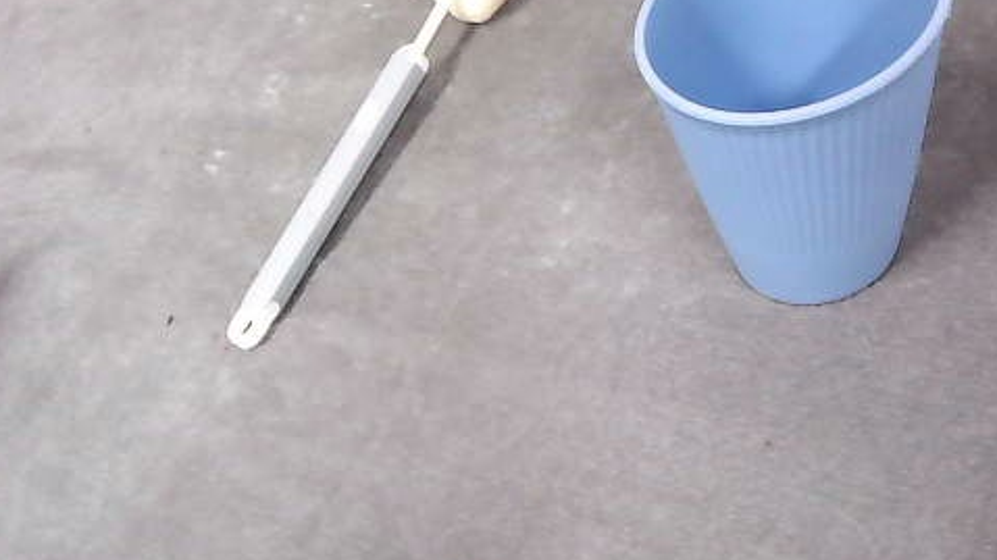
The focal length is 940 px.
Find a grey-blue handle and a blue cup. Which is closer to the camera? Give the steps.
Grey-blue handle: pixel (379, 113), depth ≈ 45.0 cm
Blue cup: pixel (789, 34), depth ≈ 29.8 cm
Depths: 29.8 < 45.0
Closer: blue cup
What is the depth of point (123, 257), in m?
0.498
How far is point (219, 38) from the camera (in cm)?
55.7
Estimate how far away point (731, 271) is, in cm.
35.2
